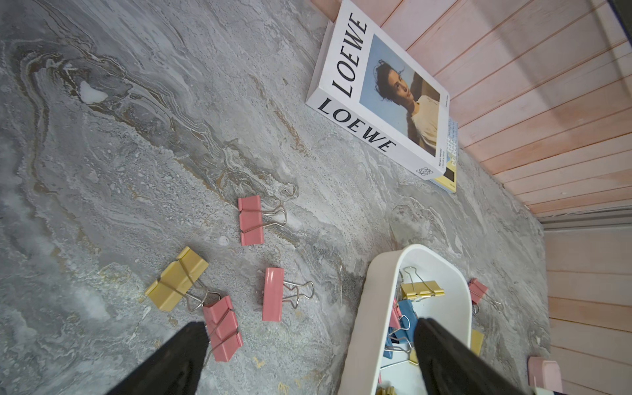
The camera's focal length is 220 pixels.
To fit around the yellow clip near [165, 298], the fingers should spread 2.9 centimetres.
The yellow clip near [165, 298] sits 19.3 centimetres from the camera.
